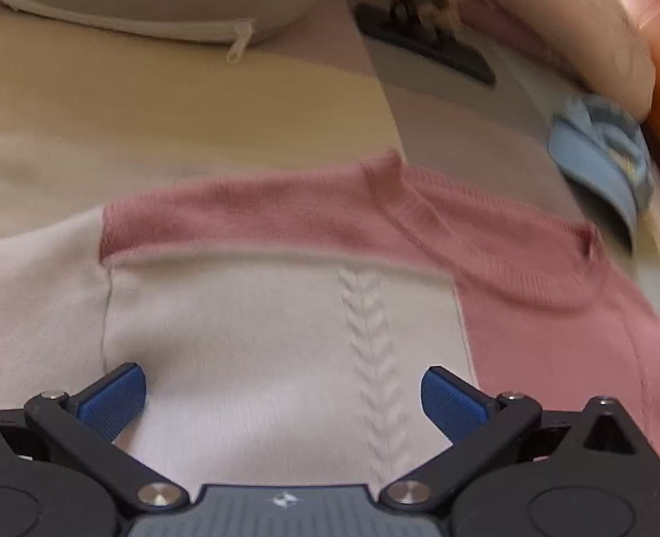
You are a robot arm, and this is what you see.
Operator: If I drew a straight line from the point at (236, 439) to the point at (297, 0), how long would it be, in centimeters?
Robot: ~28.9 cm
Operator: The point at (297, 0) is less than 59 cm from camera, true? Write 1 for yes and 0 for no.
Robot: 1
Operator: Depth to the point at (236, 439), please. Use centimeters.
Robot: ~13.6 cm
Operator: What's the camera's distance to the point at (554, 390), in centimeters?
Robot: ~21.1 cm
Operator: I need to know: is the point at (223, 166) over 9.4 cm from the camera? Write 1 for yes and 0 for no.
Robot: 1
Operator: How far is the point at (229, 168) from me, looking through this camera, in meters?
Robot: ~0.201 m
